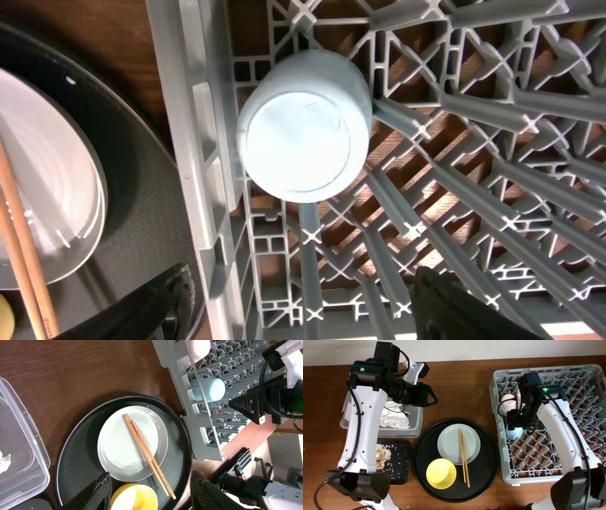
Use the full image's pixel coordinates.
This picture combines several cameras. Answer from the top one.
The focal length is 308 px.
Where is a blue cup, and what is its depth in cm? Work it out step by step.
Position in the image: (303, 132)
Edge pixels: (249, 96), (366, 155)
Size in pixels = sqrt((366 - 249)^2 + (155 - 96)^2) = 131 px
Actual size ≈ 5.6 cm
Distance = focal length * actual size / size in pixels = 308 * 5.6 / 131 = 13.2 cm
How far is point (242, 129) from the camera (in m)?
0.131
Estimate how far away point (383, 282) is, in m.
0.198
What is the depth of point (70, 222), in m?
0.251
